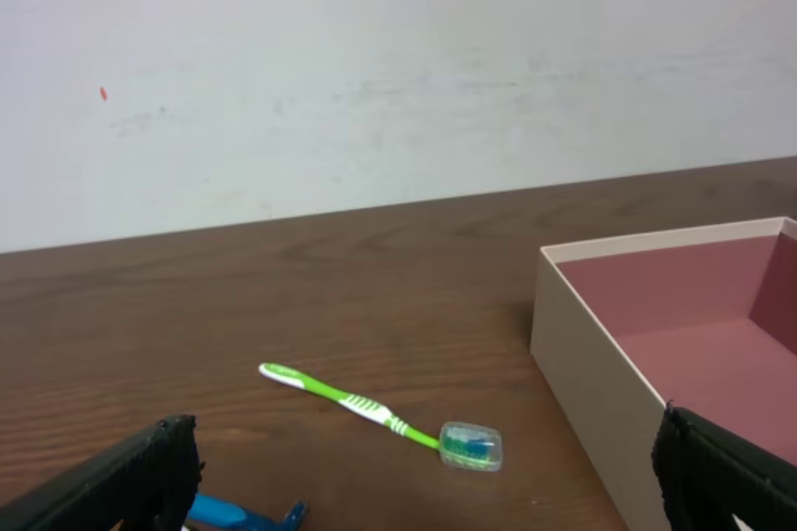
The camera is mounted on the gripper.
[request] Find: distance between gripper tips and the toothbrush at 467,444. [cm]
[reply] 19.7
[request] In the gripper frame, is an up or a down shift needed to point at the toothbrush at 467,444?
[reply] down
